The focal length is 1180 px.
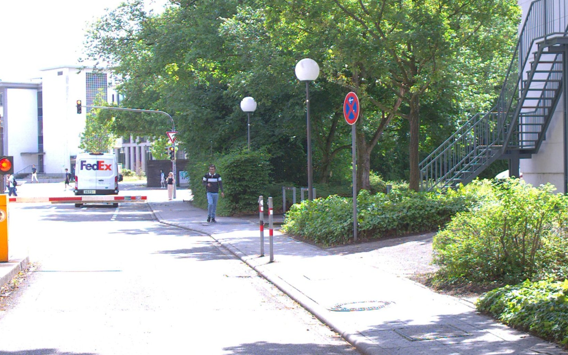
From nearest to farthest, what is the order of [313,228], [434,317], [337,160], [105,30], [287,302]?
1. [434,317]
2. [287,302]
3. [313,228]
4. [337,160]
5. [105,30]

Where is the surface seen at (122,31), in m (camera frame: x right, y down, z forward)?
(-8.30, -7.45, 60.31)

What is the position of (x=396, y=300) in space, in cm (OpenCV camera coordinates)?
(124, 134, 1292)

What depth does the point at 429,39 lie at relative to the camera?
73.3 ft

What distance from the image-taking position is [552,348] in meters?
9.34

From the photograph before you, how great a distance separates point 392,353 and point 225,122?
3564 cm

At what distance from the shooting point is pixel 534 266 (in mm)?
13256

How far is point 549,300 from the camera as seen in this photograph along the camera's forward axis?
10.9m

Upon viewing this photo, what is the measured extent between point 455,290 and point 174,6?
4590cm

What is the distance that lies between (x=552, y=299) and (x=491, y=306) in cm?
69

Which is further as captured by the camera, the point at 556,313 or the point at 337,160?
the point at 337,160

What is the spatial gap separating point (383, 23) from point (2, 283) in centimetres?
1282

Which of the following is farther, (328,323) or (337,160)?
(337,160)

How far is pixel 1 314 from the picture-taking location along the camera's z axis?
1209cm

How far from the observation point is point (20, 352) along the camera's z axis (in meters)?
9.60

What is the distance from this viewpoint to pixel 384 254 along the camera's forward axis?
759 inches

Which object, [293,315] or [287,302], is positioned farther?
[287,302]

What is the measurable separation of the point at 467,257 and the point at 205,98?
33300 millimetres

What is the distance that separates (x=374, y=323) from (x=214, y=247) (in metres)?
12.9

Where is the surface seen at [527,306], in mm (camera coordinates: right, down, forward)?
(2211, 1162, 10684)

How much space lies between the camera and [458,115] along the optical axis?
40.0 m

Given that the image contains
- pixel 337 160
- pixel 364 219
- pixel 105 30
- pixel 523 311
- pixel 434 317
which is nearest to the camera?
pixel 523 311

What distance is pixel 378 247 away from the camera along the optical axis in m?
21.0
